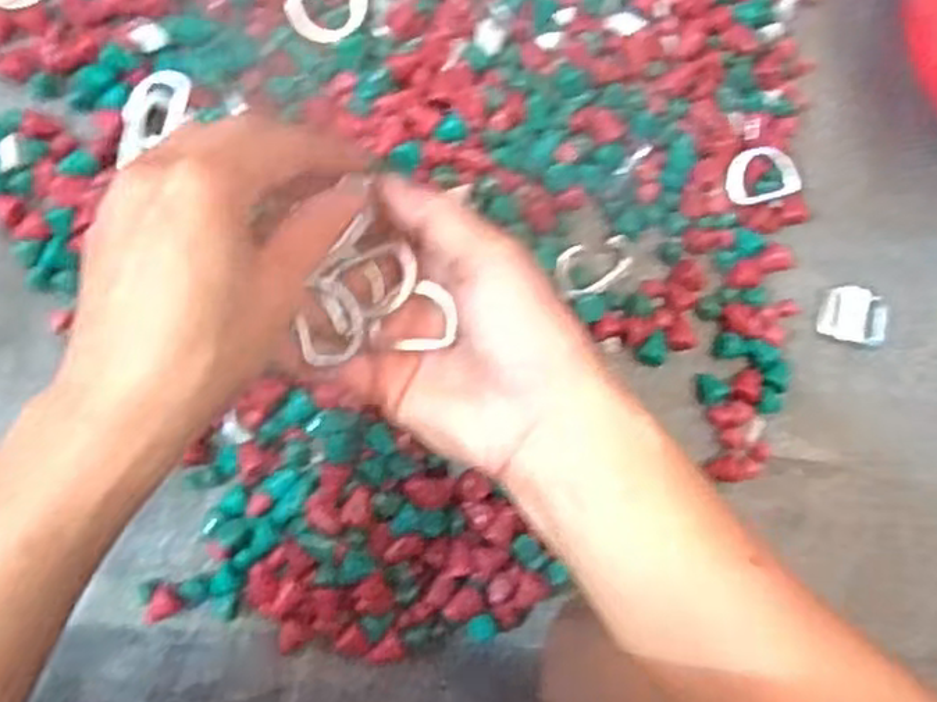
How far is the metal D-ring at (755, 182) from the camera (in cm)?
44.5
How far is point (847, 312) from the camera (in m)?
0.46
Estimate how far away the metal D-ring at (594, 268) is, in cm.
44.7
